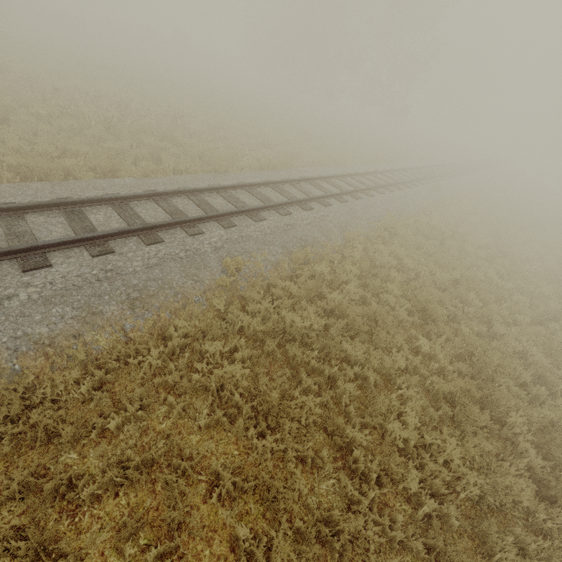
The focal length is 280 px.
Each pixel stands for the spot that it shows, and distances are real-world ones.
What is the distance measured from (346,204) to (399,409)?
8630mm

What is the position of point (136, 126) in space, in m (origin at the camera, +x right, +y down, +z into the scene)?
(-6.58, -7.02, 12.80)

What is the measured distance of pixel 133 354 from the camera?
4.36 meters

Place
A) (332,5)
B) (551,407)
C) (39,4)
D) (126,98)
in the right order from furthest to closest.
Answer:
(39,4) → (332,5) → (126,98) → (551,407)

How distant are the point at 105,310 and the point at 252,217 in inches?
194

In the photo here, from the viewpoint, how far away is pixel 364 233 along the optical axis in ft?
36.0

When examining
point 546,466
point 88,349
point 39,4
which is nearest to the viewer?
point 88,349

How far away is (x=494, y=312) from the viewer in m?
9.17

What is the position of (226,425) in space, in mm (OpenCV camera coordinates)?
(-826, 2209, 4297)

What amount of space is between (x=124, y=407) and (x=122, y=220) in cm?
450

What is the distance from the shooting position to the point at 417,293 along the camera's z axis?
8.00 metres

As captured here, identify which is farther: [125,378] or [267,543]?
[125,378]

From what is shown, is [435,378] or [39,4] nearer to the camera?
[435,378]

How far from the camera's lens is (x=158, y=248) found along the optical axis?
21.0 ft

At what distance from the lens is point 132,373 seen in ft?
15.5

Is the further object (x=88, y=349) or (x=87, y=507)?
(x=88, y=349)

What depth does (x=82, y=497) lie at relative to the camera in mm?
3301

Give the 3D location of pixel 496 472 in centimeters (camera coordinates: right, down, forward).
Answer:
(383, 341, 500)

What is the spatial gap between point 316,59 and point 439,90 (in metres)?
32.8

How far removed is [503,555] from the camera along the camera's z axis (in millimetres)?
3854

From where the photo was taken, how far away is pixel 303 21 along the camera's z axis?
30.7 meters
